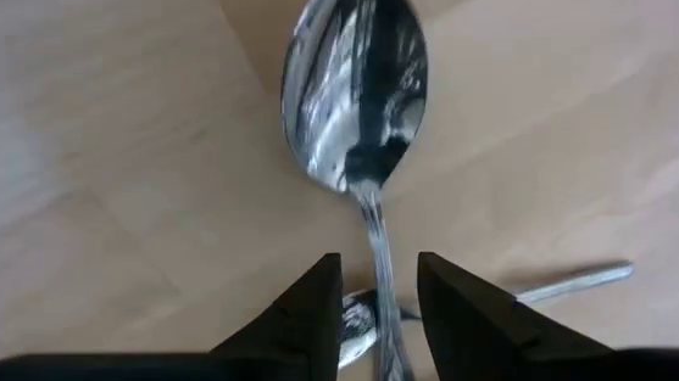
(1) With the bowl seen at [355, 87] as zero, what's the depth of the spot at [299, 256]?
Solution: about 2.9 cm
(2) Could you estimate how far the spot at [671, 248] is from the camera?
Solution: about 19.2 cm
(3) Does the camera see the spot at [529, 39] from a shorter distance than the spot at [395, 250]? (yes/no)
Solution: yes
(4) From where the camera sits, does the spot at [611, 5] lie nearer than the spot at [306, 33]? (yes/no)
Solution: no
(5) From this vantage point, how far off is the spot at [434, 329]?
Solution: about 8.6 cm
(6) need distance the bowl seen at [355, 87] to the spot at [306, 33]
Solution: about 1.7 cm
